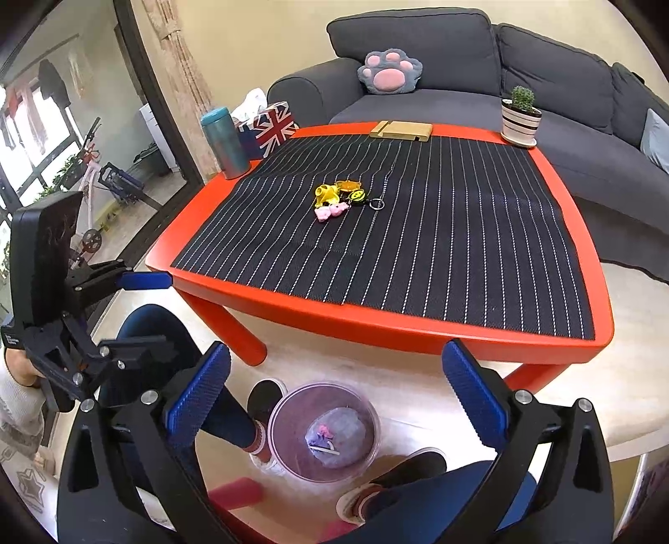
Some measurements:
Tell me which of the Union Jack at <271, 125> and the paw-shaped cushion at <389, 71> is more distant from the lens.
paw-shaped cushion

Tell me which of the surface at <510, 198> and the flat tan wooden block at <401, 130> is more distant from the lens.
flat tan wooden block at <401, 130>

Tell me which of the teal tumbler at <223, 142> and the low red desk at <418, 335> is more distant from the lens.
teal tumbler

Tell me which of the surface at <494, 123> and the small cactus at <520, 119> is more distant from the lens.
surface at <494, 123>

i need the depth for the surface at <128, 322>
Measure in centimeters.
28.8

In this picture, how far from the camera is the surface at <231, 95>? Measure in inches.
46.4

